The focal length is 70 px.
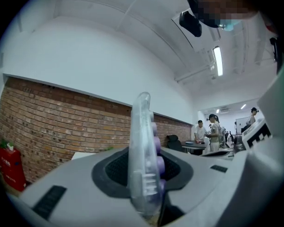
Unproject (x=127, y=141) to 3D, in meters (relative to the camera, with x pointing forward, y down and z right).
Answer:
(0.958, 0.399, -0.213)

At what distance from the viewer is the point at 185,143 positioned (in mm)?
1778

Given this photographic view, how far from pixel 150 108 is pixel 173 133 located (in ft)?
3.737

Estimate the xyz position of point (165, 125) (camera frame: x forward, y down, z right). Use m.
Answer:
(1.579, 0.288, 0.564)

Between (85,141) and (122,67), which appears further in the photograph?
(122,67)

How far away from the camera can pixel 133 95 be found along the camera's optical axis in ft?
3.202

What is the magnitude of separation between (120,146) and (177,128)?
168.4 centimetres

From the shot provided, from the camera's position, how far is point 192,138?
108.06 inches

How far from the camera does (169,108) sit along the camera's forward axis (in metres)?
1.528

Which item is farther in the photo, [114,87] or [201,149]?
[201,149]

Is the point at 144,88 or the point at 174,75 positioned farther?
the point at 174,75

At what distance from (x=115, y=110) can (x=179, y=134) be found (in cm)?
196.8

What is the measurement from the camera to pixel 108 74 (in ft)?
2.522

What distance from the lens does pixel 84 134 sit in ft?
2.112

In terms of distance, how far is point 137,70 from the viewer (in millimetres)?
1094

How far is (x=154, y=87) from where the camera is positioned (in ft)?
4.292

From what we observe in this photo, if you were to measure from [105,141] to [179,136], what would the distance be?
2021 mm

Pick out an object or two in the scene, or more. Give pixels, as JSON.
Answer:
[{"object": "calculator", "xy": [144, 157]}]
